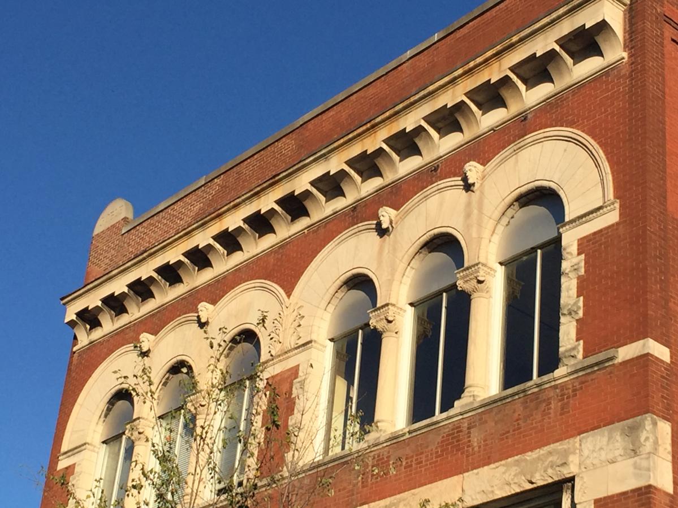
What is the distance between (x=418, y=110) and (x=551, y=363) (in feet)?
17.0

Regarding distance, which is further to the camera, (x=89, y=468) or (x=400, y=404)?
(x=89, y=468)

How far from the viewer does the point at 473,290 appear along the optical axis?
807 inches

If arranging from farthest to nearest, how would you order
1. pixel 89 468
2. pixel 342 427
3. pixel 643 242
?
pixel 89 468, pixel 342 427, pixel 643 242

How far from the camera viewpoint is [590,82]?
797 inches

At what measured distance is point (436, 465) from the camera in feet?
63.8

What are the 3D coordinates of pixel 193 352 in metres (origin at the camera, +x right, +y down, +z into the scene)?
(-2.53, 1.72, 25.56)

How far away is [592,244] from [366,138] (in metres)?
5.40

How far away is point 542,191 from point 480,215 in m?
1.11

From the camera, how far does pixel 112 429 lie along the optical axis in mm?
27251

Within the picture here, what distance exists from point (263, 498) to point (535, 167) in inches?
250

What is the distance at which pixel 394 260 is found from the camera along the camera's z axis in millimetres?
22187

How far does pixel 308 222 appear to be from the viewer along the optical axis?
24422 millimetres

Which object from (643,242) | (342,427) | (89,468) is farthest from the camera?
(89,468)

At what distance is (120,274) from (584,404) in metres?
12.4

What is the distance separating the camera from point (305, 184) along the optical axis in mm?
24141

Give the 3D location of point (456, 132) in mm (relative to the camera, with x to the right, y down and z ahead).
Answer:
(1779, -1839, 22203)

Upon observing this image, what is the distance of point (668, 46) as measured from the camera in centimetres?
2023

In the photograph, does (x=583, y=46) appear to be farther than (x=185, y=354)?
No

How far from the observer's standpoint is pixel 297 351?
23172 millimetres

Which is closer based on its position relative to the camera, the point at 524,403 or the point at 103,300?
the point at 524,403

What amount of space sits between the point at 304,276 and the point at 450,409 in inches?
192

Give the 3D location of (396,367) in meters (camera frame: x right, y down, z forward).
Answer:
(0.84, 1.64, 21.34)
